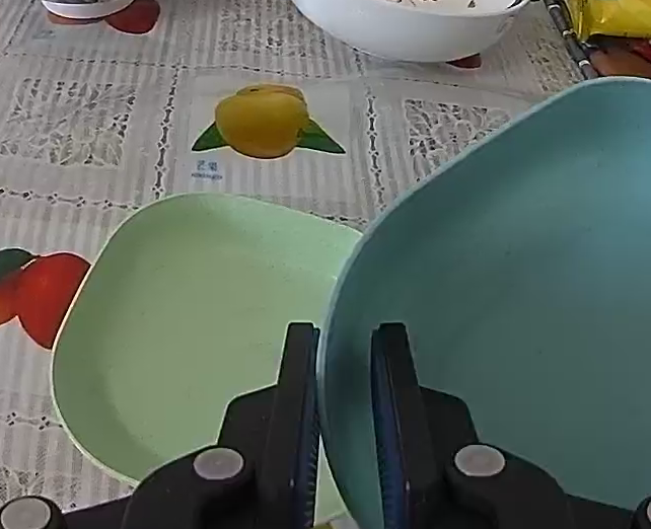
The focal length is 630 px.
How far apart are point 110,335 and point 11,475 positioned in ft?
0.25

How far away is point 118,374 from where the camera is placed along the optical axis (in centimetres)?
25.3

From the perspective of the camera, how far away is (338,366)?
0.12 meters

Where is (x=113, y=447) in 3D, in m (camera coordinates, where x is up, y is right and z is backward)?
(-0.075, -0.084, -0.232)

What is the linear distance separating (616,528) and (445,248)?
0.249 feet

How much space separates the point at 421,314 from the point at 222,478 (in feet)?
0.22

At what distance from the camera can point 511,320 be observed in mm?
140

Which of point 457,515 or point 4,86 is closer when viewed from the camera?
point 457,515

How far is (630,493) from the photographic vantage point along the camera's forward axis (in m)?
0.13

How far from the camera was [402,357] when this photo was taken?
4.25 inches

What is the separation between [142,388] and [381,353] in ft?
0.57

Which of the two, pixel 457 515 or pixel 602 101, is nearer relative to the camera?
pixel 457 515

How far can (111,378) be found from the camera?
9.87 inches

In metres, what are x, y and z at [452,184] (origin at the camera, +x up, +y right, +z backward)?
(0.017, 0.027, -0.132)

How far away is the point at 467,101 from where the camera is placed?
40.6 cm

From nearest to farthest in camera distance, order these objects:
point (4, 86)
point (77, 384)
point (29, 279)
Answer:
point (77, 384), point (29, 279), point (4, 86)

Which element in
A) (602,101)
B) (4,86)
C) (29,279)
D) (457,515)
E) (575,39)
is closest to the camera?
(457,515)

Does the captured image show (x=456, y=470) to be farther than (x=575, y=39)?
No

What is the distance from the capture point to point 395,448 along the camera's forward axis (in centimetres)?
8.8

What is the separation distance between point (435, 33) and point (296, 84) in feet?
0.31

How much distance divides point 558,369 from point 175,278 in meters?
0.19

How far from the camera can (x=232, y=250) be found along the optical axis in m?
0.30

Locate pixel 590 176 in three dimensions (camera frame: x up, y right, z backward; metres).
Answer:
(0.021, 0.068, -0.150)
